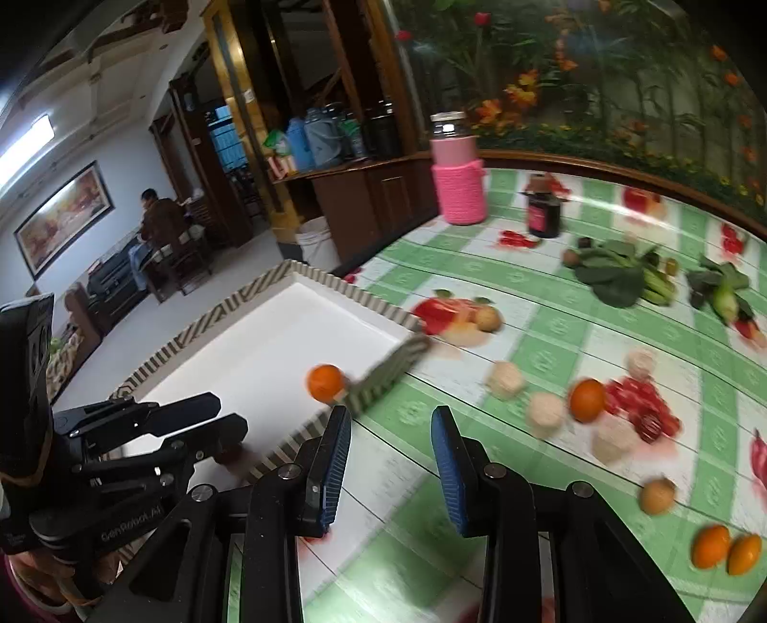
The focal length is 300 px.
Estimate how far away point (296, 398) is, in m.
0.244
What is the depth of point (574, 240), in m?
0.350
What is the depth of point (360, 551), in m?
0.148
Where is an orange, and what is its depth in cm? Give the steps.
Position in the image: (323, 379)
Endpoints: (312, 396), (337, 367)
Apparent span = sqrt((337 - 312)^2 + (396 - 367)^2) = 38 px
Physical span: about 3.1 cm
Depth = focal length * physical span / apparent span = 300 * 3.1 / 38 = 24.5 cm
